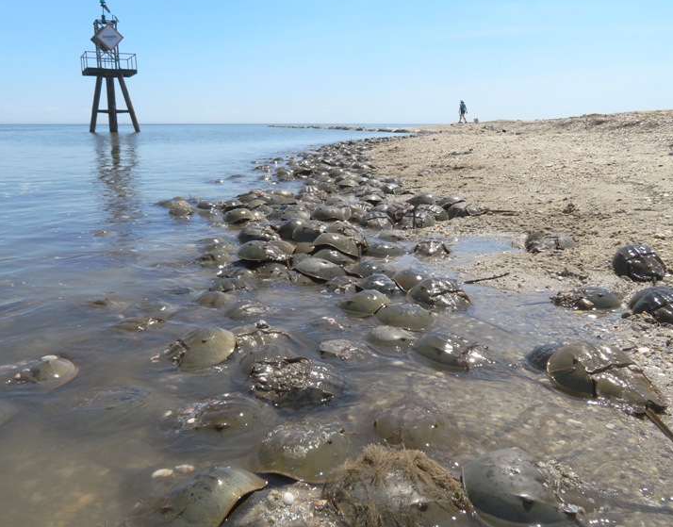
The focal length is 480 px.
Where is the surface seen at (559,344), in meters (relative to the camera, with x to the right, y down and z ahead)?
(1.54, 0.56, 3.29)

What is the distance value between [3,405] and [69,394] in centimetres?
33

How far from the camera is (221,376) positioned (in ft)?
10.4

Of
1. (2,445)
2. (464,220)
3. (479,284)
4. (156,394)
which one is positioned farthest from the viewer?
(464,220)

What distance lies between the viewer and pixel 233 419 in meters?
2.63

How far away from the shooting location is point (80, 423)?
8.83 ft

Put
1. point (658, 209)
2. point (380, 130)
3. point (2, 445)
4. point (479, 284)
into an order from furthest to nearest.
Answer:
point (380, 130), point (658, 209), point (479, 284), point (2, 445)

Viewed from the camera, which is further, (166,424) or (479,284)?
(479,284)

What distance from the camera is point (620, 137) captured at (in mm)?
14099

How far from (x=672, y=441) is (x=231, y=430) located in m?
2.29

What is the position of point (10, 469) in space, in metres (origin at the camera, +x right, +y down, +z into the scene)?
(-1.55, 0.99, 2.32)

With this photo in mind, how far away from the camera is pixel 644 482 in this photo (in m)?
2.17

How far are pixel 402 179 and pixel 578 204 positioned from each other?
5.92 meters

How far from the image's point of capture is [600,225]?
6172 mm

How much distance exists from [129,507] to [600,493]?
6.80ft

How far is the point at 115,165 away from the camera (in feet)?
59.1

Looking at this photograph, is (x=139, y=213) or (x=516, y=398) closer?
(x=516, y=398)

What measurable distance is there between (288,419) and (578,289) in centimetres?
295

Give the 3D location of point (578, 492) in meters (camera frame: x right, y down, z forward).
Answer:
(1.06, 1.00, 2.08)

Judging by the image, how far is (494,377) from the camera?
3.15m

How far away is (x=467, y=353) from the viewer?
3.33 metres

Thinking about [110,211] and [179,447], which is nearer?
[179,447]

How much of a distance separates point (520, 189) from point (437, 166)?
15.9 feet
